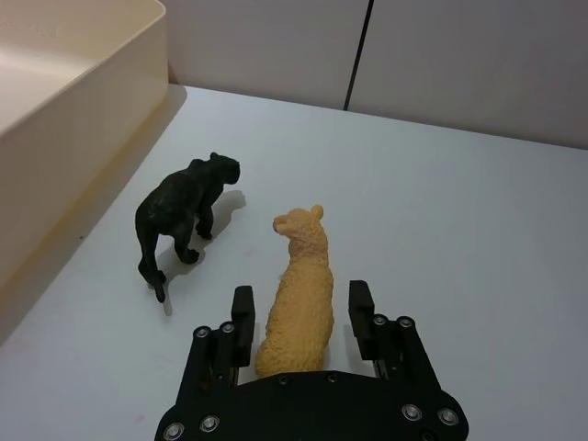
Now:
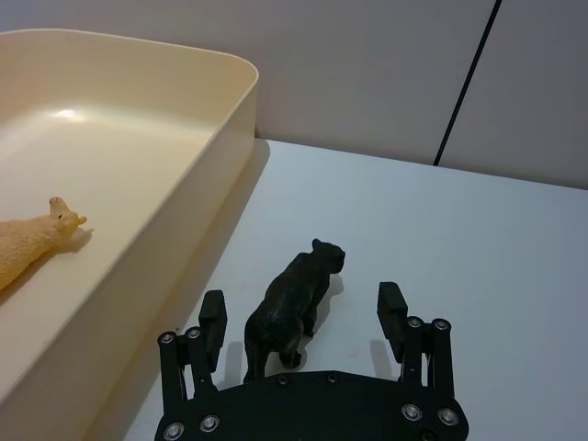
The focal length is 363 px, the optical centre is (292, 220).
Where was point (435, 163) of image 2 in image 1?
[345, 107]
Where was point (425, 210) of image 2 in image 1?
[330, 144]
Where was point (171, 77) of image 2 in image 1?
[78, 16]
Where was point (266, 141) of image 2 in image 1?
[184, 87]
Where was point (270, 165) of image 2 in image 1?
[185, 106]
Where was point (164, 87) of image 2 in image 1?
[72, 27]
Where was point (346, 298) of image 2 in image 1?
[248, 213]
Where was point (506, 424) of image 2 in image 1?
[378, 299]
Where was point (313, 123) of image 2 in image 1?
[228, 69]
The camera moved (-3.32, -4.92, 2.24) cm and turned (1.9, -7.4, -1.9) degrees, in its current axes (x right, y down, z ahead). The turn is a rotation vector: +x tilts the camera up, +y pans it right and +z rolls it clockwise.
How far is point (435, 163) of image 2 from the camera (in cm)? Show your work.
In image 1: (345, 107)
Lens distortion: small
Without the rotation = (345, 107) rotated by (-1.9, 7.4, 1.9) degrees = (397, 120)
Parallax in y = 120 - 163 = -43 px
Pixels from centre = 120 - 220 = -100 px
Depth = (focal length * move down - pixels from centre * move ahead) / parallax = (363 * (-4.92) - (-100) * 2.24) / (-43) = (-1785.96 - (-224)) / (-43) = -1561.96 / (-43) = 36.3 cm
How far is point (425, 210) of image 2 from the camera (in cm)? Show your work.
In image 1: (330, 144)
Lens distortion: small
Without the rotation = (330, 144) rotated by (-1.9, 7.4, 1.9) degrees = (380, 157)
Parallax in y = 157 - 210 = -53 px
Pixels from centre = 157 - 220 = -63 px
Depth = (focal length * move down - pixels from centre * move ahead) / parallax = (363 * (-4.92) - (-63) * 2.24) / (-53) = (-1785.96 - (-141.12)) / (-53) = -1644.84 / (-53) = 31.0 cm
